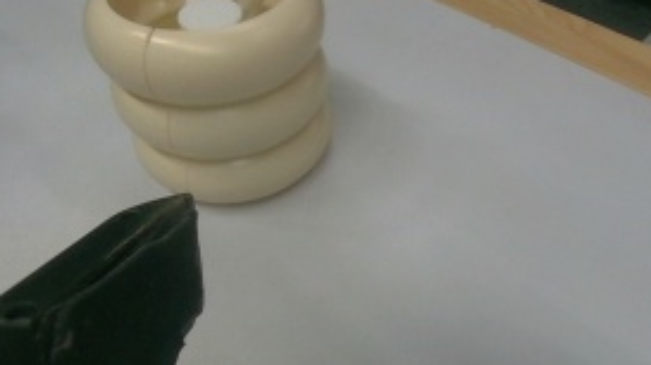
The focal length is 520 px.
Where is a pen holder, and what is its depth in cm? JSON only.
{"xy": [220, 89], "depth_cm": 20.7}
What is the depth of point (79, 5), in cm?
38.5
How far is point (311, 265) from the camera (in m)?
0.247
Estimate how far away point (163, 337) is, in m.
0.074
